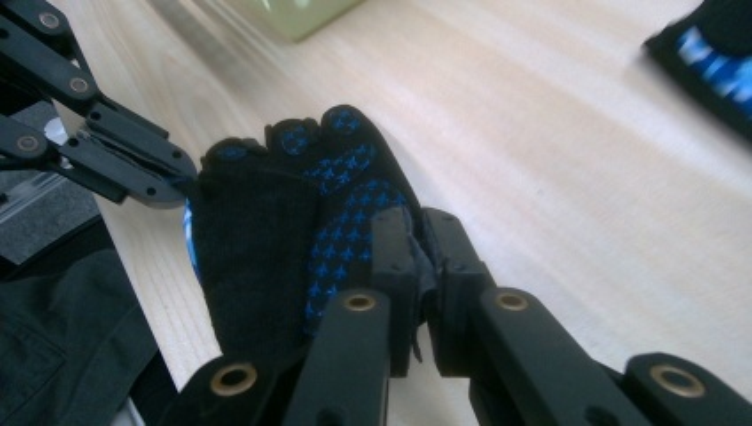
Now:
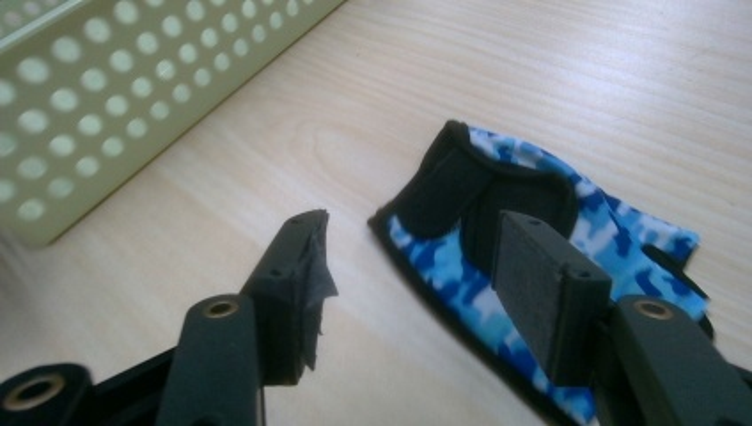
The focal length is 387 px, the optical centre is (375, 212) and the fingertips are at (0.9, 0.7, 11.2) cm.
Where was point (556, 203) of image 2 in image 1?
out of view
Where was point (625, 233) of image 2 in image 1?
out of view
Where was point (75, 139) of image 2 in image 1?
out of view
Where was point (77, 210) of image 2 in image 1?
[326, 13]
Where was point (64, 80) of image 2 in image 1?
out of view
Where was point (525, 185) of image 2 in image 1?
out of view
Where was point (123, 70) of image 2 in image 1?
out of view
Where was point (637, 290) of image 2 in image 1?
out of view
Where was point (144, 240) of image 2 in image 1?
[389, 45]
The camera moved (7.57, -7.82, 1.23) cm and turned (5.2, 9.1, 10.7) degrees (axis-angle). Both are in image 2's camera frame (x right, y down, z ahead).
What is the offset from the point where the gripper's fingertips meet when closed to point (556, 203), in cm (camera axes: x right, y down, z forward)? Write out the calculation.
In image 1: out of view, so can't triangulate
Depth ≈ 15.9 cm
Right of the camera = (x − centre x) × depth ÷ focal length = (556 − 375) × 15.9 ÷ 387 = 7.4 cm
Down from the camera = (y − centre y) × depth ÷ focal length = (203 − 212) × 15.9 ÷ 387 = -0.4 cm
From the fingertips = (right, down, depth) − fingertips = (7.4, -0.4, 15.9) − (0.9, 0.7, 11.2) = (6.5, -1.1, 4.7) cm
Between the fingers? no
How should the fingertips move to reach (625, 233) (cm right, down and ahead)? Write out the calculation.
In image 1: out of view, so can't triangulate
Depth ≈ 14.8 cm
Right of the camera = (x − centre x) × depth ÷ focal length = (625 − 375) × 14.8 ÷ 387 = 9.6 cm
Down from the camera = (y − centre y) × depth ÷ focal length = (233 − 212) × 14.8 ÷ 387 = 0.8 cm
From the fingertips = (right, down, depth) − fingertips = (9.6, 0.8, 14.8) − (0.9, 0.7, 11.2) = (8.7, 0.1, 3.6) cm
Between the fingers? no
